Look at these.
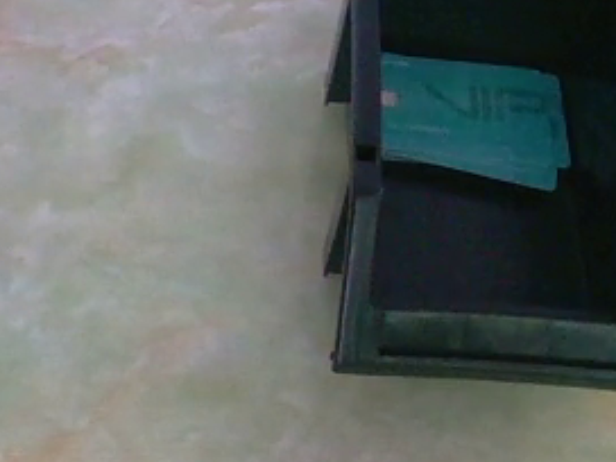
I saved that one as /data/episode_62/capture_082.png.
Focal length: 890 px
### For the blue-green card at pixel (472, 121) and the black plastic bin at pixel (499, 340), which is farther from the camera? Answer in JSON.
{"answer": "blue-green card"}

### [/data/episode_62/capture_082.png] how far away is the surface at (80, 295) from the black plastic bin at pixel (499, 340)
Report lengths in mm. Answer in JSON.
{"answer_mm": 160}

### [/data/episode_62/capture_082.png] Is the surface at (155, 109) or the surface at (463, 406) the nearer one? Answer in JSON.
{"answer": "surface at (463, 406)"}

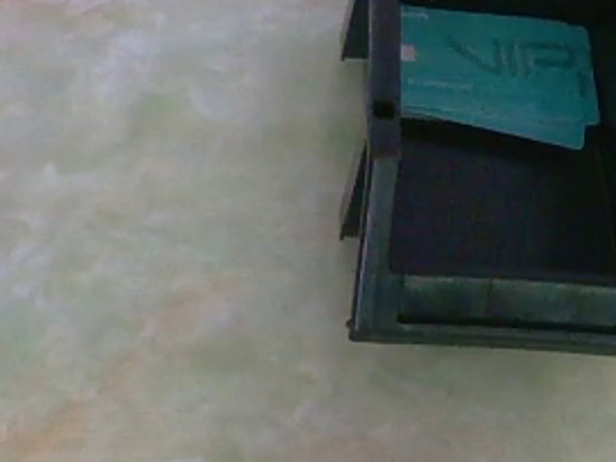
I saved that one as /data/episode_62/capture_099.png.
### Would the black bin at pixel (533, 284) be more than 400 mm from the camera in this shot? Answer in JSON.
{"answer": false}

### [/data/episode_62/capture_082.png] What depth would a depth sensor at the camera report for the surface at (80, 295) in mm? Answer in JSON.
{"answer_mm": 346}

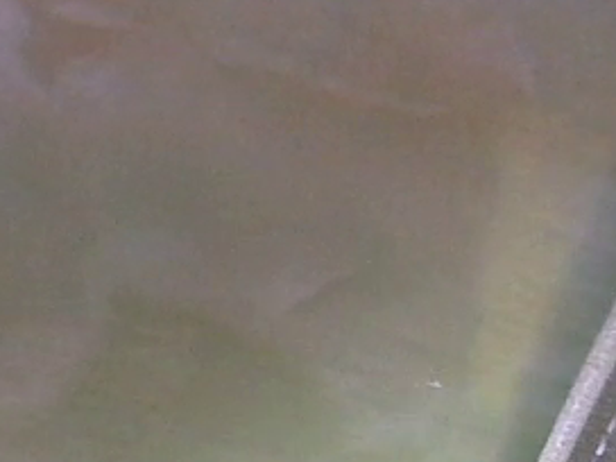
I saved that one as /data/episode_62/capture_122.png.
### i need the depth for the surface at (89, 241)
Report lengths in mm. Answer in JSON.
{"answer_mm": 77}

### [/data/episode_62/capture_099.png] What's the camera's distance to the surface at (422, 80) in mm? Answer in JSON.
{"answer_mm": 377}

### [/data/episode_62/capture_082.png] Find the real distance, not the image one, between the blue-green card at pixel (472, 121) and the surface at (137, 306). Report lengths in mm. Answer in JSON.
{"answer_mm": 169}

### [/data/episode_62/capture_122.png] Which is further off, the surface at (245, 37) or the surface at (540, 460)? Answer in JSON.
{"answer": "surface at (540, 460)"}

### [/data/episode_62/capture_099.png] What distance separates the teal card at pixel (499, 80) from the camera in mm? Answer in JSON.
{"answer_mm": 381}

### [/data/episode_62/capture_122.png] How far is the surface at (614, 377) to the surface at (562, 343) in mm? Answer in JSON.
{"answer_mm": 6}

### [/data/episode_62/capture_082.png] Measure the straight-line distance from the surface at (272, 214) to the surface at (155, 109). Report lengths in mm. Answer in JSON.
{"answer_mm": 75}

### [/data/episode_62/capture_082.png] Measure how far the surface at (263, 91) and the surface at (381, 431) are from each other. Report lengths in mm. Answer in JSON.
{"answer_mm": 168}

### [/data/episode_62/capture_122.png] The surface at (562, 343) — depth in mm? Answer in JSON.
{"answer_mm": 88}

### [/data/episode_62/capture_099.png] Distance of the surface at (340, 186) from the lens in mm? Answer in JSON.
{"answer_mm": 363}

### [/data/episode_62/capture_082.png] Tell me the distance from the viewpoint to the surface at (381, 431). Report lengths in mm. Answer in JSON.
{"answer_mm": 332}

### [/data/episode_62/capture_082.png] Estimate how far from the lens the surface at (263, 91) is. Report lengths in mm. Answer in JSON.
{"answer_mm": 413}

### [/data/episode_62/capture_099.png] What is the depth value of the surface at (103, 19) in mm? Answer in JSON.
{"answer_mm": 395}

